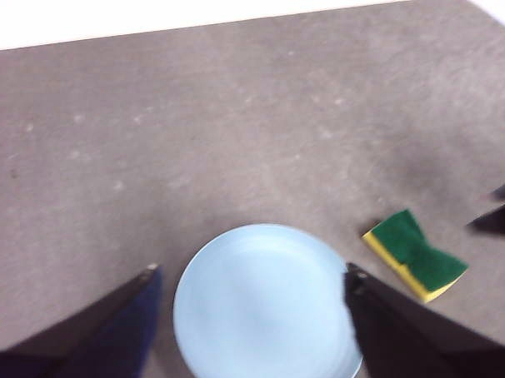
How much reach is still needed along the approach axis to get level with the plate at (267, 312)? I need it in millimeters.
227 millimeters
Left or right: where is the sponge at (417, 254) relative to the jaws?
right
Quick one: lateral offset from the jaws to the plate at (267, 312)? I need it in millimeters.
right: 15 millimeters
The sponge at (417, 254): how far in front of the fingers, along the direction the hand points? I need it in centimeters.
27.8 centimeters
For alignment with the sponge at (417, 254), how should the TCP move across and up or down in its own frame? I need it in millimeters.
right: 192 millimeters and down: 142 millimeters
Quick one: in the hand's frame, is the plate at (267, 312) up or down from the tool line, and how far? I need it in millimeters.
down: 186 millimeters
